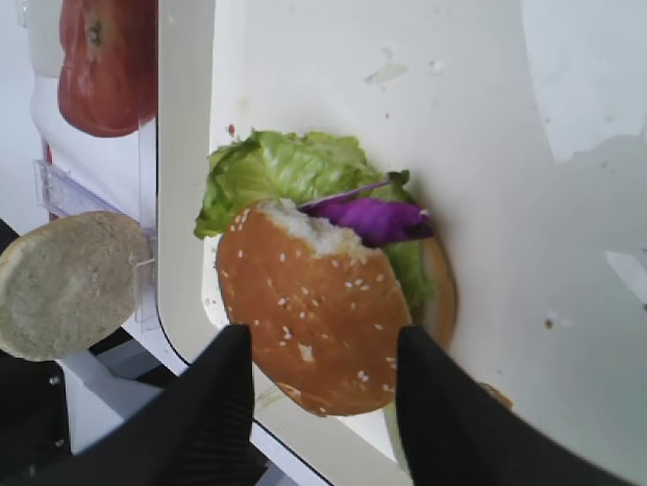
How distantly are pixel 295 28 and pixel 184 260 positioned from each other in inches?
5.53

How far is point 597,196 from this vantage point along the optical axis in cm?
15.0

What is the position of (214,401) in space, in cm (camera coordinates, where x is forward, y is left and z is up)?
(8.7, 1.8, -2.7)

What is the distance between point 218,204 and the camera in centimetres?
18.7

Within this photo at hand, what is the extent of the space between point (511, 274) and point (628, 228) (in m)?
0.039

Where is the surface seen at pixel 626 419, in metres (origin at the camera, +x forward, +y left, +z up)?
(0.165, -0.097, -0.056)

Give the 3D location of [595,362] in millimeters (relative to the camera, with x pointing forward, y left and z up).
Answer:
(165, -87, -38)

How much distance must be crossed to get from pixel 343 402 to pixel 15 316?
196 mm

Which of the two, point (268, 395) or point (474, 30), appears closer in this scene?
point (474, 30)

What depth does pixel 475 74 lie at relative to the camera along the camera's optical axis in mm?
161

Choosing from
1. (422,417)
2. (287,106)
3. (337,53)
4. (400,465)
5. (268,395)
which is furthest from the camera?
(268,395)

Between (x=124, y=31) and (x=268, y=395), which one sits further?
(x=268, y=395)

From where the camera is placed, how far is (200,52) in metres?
0.234

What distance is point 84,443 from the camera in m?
0.441

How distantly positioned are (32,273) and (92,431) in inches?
8.69

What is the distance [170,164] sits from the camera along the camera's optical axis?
0.824 ft

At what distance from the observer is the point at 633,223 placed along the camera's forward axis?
0.146 m

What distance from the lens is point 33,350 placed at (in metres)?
0.282

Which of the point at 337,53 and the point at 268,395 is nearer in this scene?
the point at 337,53

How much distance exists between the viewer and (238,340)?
0.108m

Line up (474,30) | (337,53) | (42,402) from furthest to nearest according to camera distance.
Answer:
(42,402) → (337,53) → (474,30)

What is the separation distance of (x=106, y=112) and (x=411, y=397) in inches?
7.55
